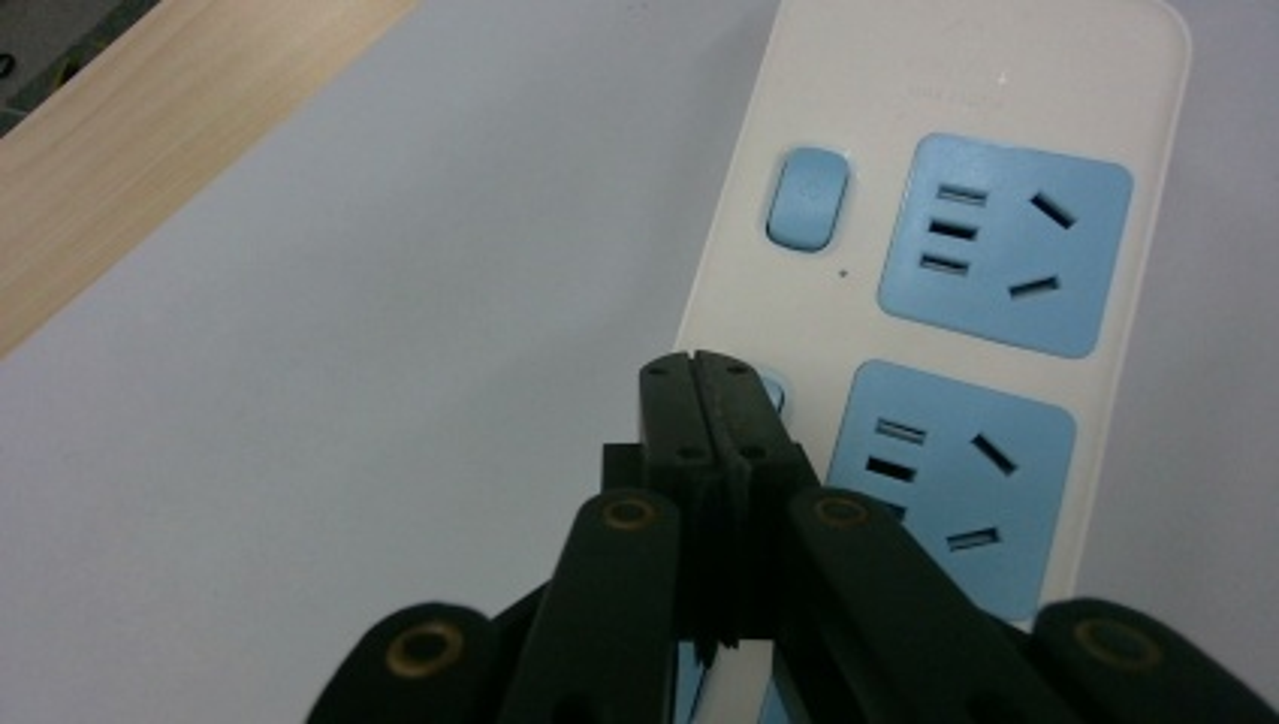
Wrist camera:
| the pale blue switch seen at (806, 200) width, estimated | 0.4 inches |
| the pale blue switch seen at (806, 200) real-world length | 0.7 inches |
| estimated depth of the pale blue switch seen at (806, 200) | 4.6 inches |
| the power strip seen at (918, 285) depth estimate | 4.4 inches |
